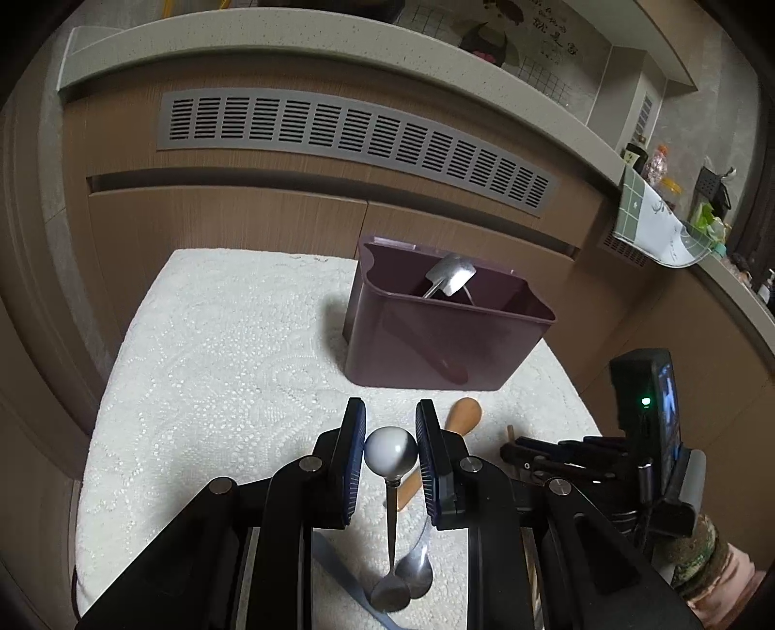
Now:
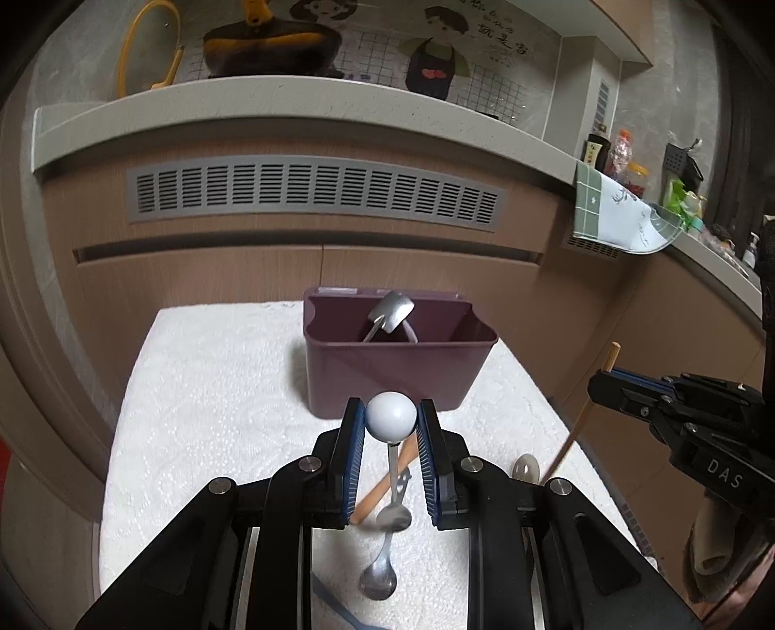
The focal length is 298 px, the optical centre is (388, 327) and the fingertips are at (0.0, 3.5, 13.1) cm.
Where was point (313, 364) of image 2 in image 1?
[364, 316]
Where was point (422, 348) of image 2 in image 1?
[483, 314]
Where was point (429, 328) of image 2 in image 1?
[484, 299]
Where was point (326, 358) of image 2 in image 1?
[381, 311]
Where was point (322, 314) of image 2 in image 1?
[377, 265]
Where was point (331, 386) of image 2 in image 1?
[376, 347]
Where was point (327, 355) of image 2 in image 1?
[383, 307]
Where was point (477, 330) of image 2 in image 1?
[530, 308]
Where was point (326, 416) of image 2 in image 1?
[363, 382]
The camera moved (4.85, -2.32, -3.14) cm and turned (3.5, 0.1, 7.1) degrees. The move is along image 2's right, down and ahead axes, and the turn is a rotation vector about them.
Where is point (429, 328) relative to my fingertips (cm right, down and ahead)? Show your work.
Match in image 1: (484, 299)
Lens distortion: small
Corrected for the turn = (484, 299) rotated by (-3.5, -0.1, -7.1) degrees = (480, 306)
Disparity in x = 480 - 429 = 51 px
Pixels from centre = 480 - 388 = 92 px
Depth = (focal length * move right - pixels from centre * move ahead) / disparity = (298 * 4.85 - 92 * (-3.14)) / 51 = (1445.3 - (-288.88)) / 51 = 1734.18 / 51 = 34.0 cm
Right of the camera = (x - centre x) * depth / focal length = (429 - 388) * 34.0 / 298 = 4.7 cm
Down from the camera = (y - centre y) * depth / focal length = (328 - 327) * 34.0 / 298 = 0.1 cm
From the fingertips = (right, down, depth) - fingertips = (4.7, 0.1, 34.0) - (0.0, 3.5, 13.1) = (4.7, -3.4, 20.9) cm
Between the fingers? no
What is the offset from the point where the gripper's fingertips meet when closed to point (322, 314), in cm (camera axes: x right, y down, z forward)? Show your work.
Match in image 1: (377, 265)
Lens distortion: small
Corrected for the turn = (377, 265) rotated by (-3.5, -0.1, -7.1) degrees = (370, 286)
Disparity in x = 370 - 322 = 48 px
Pixels from centre = 370 - 388 = -18 px
Depth = (focal length * move right - pixels from centre * move ahead) / disparity = (298 * 4.85 - (-18) * (-3.14)) / 48 = (1445.3 - 56.52) / 48 = 1388.78 / 48 = 28.9 cm
Right of the camera = (x - centre x) * depth / focal length = (322 - 388) * 28.9 / 298 = -6.4 cm
Down from the camera = (y - centre y) * depth / focal length = (314 - 327) * 28.9 / 298 = -1.3 cm
From the fingertips = (right, down, depth) - fingertips = (-6.4, -1.3, 28.9) - (0.0, 3.5, 13.1) = (-6.4, -4.8, 15.8) cm
Between the fingers? no
